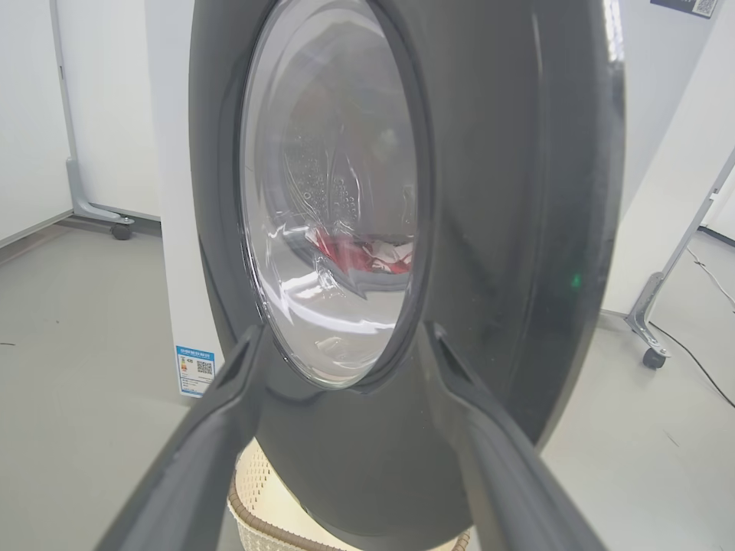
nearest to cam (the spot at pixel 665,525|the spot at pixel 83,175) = spot at pixel 665,525
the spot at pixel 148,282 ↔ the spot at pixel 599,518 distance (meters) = 1.102
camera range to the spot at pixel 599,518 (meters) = 0.611
